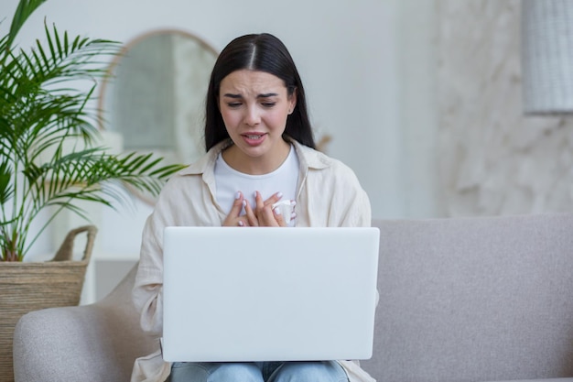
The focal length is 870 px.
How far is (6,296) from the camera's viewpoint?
2355 millimetres

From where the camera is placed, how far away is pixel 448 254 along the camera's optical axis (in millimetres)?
2219

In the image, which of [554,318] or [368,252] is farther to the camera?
[554,318]

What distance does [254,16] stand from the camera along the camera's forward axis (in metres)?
4.22

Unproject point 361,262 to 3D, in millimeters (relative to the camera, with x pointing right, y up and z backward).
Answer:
(131, -126, -1534)

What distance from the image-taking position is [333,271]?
153 cm

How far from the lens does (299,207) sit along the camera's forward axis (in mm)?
1971

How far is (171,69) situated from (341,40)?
2.77ft

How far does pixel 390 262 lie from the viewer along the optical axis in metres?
2.22

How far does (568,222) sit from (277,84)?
2.86 feet

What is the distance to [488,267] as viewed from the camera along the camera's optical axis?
2.20 metres

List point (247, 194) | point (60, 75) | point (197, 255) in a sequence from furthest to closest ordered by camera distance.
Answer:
1. point (60, 75)
2. point (247, 194)
3. point (197, 255)

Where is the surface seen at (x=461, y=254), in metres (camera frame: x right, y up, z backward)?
(0.45, -0.16, -2.22)

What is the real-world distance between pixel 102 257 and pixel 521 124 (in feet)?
6.14

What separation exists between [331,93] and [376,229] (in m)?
2.83

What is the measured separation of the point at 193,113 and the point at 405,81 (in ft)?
3.46

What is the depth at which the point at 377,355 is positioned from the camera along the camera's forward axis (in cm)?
216

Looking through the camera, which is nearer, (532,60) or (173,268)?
(173,268)

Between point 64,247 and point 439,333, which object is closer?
point 439,333

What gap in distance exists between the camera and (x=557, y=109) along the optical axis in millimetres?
2809

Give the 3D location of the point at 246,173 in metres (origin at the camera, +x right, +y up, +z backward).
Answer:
(-0.09, 0.04, -2.01)

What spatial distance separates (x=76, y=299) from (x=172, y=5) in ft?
6.74

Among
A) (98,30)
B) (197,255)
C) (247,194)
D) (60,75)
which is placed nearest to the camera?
(197,255)
